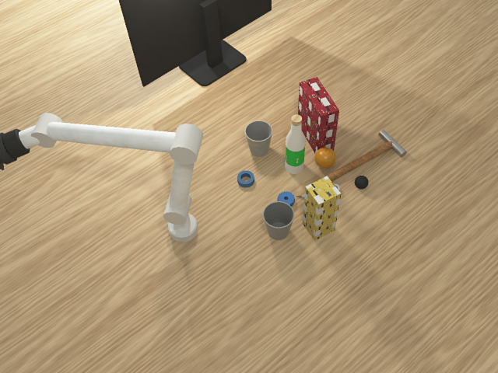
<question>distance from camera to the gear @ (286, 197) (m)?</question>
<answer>1.67 m</answer>
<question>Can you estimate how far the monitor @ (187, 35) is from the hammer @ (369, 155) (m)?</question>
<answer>0.75 m</answer>
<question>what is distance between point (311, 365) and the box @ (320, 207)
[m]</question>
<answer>0.41 m</answer>
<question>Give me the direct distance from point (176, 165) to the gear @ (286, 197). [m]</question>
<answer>0.46 m</answer>
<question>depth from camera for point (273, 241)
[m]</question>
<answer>1.60 m</answer>
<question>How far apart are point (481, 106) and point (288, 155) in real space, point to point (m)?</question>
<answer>0.73 m</answer>
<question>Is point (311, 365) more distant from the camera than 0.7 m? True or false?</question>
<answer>true</answer>
